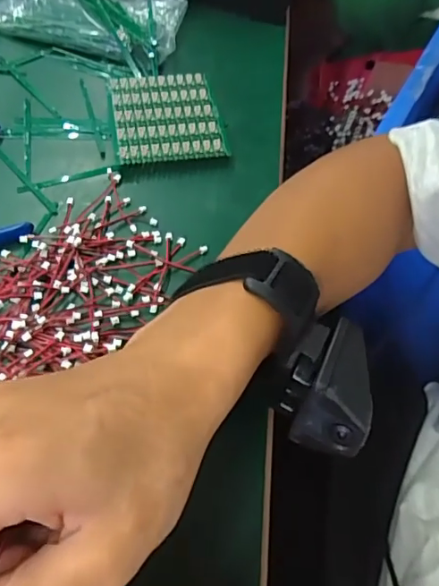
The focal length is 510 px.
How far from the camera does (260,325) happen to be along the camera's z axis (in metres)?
0.217

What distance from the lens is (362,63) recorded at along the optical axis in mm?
1085

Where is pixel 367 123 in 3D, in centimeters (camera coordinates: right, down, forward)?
(19.7, -22.8, 68.1)

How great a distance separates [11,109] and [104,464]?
0.310 m

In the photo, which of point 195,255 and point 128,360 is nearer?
point 128,360

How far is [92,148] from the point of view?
36.2 cm

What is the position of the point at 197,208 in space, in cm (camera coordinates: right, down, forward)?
(-1.6, -5.8, 34.4)

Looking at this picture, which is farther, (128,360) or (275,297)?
(275,297)

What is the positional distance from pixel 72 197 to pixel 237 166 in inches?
4.75

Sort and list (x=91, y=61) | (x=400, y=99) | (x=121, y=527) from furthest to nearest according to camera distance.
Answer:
(x=400, y=99) > (x=91, y=61) > (x=121, y=527)

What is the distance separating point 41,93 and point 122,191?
4.99 inches

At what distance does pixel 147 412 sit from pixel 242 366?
0.045 m

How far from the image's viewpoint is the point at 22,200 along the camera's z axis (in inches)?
13.22

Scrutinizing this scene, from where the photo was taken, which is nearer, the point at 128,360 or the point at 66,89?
the point at 128,360

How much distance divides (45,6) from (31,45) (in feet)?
0.119

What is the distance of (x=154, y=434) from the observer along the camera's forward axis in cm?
17.8

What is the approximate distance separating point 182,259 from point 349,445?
14.8 cm

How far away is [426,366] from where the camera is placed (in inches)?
24.58

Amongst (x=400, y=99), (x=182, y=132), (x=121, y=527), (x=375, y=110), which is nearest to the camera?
(x=121, y=527)

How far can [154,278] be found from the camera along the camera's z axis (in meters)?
0.311

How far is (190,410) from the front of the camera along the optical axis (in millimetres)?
189

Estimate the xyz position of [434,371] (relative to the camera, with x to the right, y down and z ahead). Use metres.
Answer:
(0.244, 0.086, 0.626)

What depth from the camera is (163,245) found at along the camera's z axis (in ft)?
1.071
